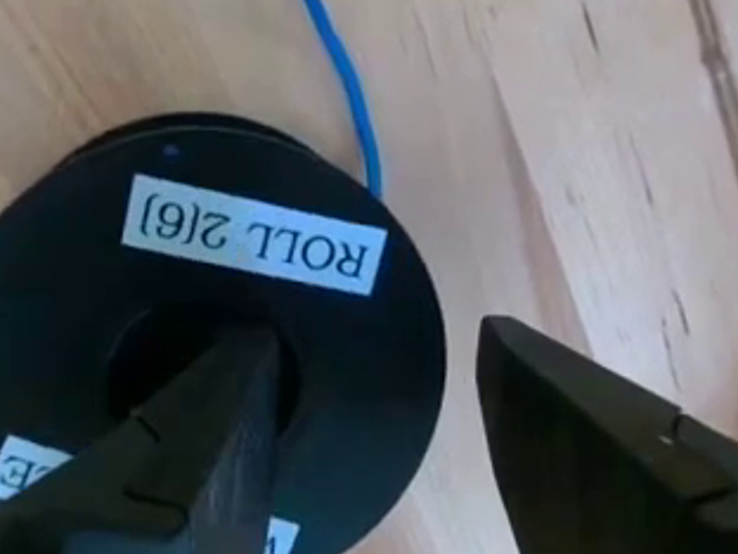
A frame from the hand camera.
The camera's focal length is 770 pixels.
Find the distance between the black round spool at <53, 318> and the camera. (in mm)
I'd say 95 mm.
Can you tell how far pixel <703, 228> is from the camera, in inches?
Approximately 5.4 in.
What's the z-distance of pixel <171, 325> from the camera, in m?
Close to 0.096 m.
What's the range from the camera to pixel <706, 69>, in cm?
Looks like 13.0 cm.
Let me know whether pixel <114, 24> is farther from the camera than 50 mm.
yes
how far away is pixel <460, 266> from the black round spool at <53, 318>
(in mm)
65 mm
